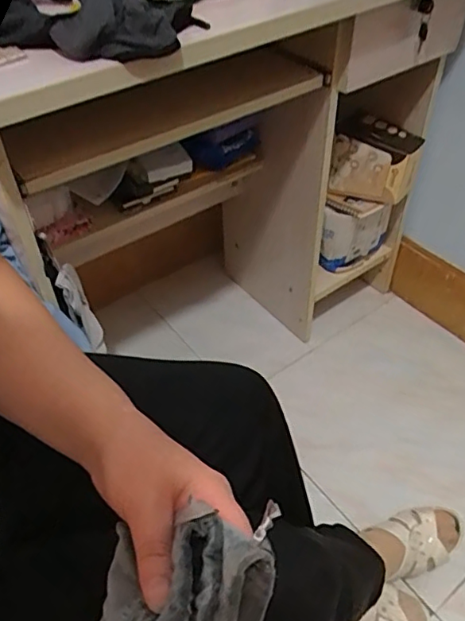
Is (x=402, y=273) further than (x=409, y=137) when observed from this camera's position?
Yes

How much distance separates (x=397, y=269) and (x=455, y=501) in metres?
0.525

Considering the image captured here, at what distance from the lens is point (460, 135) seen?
1142 mm

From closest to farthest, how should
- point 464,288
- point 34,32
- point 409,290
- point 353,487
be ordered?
point 34,32, point 353,487, point 464,288, point 409,290

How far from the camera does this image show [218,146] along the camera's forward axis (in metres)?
0.958

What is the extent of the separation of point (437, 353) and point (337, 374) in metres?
0.230

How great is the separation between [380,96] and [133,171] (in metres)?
0.459

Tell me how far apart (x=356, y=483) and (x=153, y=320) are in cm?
59.5

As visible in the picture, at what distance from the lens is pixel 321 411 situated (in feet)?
3.677

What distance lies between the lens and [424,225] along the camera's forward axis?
1308mm

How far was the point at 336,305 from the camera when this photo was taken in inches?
50.88

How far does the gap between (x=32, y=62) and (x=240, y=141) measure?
47.4 cm

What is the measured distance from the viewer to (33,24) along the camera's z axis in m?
0.575

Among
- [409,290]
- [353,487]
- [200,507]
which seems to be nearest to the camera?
[200,507]

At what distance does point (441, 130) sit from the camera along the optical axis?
118.0cm

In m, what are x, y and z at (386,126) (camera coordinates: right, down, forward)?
(0.299, -0.358, 1.062)

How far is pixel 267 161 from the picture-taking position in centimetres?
106.0

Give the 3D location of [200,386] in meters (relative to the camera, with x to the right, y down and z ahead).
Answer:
(-0.036, 0.085, 0.606)

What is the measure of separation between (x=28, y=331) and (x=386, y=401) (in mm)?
925

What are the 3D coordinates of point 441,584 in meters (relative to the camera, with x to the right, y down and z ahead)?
(0.330, 0.434, 0.881)

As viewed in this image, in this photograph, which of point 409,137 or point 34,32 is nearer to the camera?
point 34,32

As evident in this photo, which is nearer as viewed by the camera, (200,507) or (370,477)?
(200,507)

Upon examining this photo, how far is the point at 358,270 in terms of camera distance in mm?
1225
